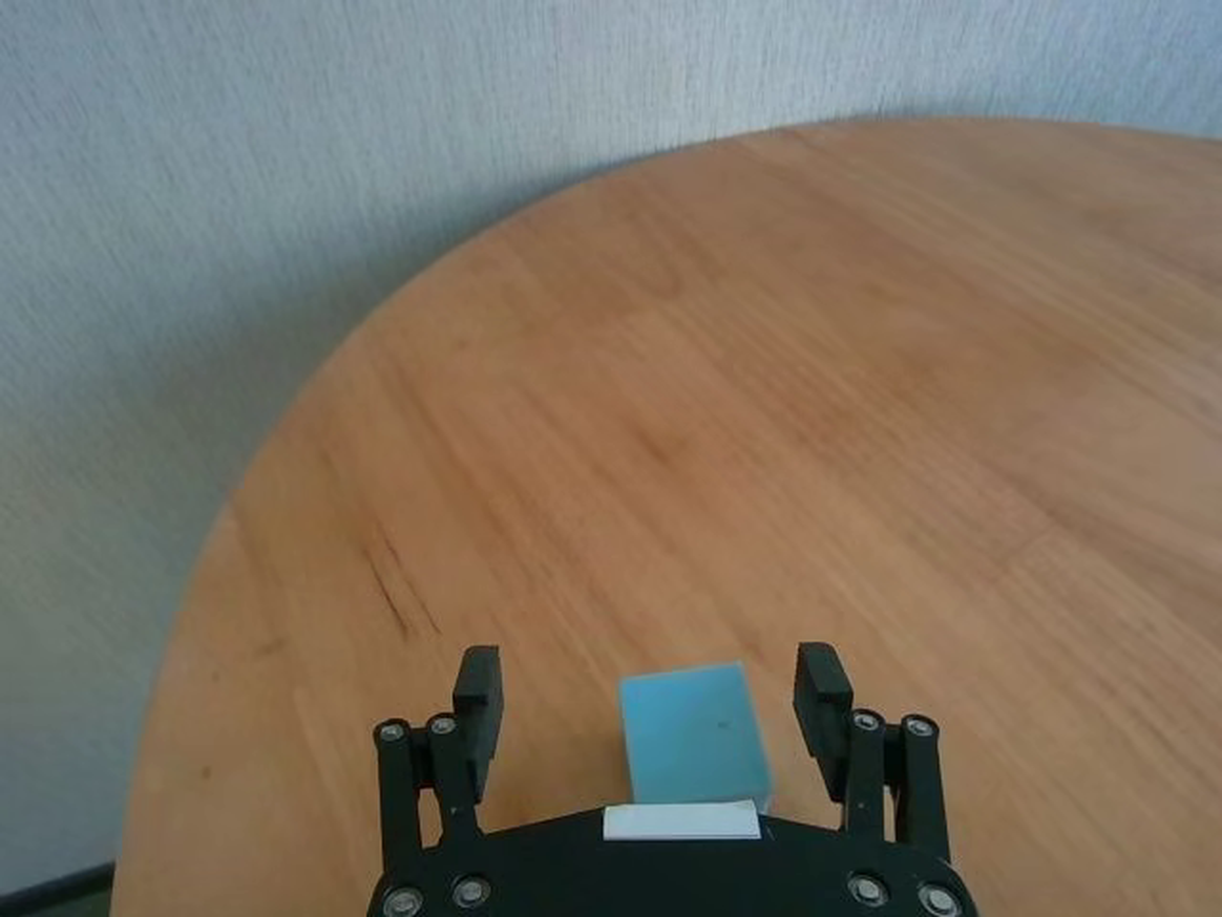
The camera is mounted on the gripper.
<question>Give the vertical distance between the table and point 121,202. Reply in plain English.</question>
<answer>It's 2.4 centimeters up.</answer>
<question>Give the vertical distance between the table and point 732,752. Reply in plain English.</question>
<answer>It's 3.1 centimeters up.</answer>
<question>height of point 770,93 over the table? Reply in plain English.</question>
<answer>It's 2.0 centimeters up.</answer>
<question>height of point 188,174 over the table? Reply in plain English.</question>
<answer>It's 3.1 centimeters up.</answer>
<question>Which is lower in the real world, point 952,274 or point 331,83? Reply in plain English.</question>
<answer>Point 952,274 is lower.</answer>
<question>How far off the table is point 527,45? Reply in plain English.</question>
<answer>It's 6.4 centimeters up.</answer>
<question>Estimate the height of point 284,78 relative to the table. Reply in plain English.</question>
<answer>Its height is 6.6 centimeters.</answer>
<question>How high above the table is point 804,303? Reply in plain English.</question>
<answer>It's 0.0 centimeters up.</answer>
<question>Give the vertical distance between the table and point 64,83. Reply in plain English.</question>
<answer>Its height is 7.8 centimeters.</answer>
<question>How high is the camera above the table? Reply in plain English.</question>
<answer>The camera is at 19.7 centimeters.</answer>
